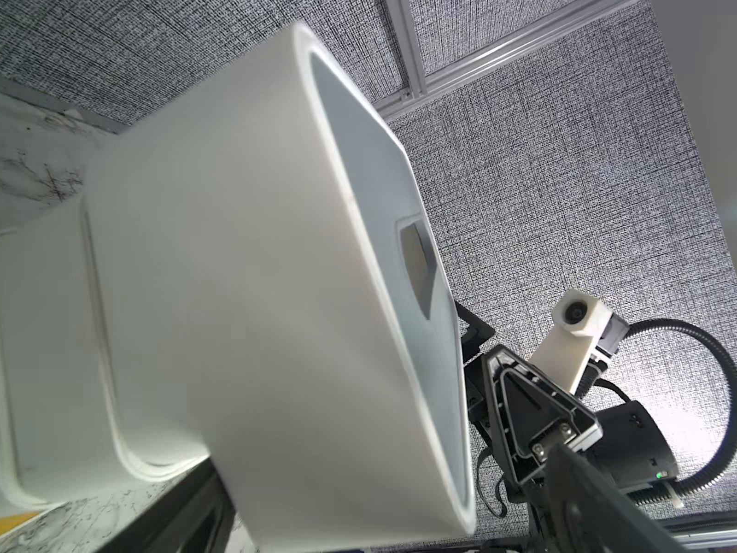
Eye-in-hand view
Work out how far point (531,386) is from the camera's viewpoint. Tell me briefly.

Somewhere near 7.3 inches.

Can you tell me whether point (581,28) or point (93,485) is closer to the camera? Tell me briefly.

Point (93,485) is closer.

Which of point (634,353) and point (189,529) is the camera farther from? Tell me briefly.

Farther: point (634,353)

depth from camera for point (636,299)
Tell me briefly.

Its depth is about 23.9 inches.

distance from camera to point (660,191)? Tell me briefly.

Maybe 23.0 inches.

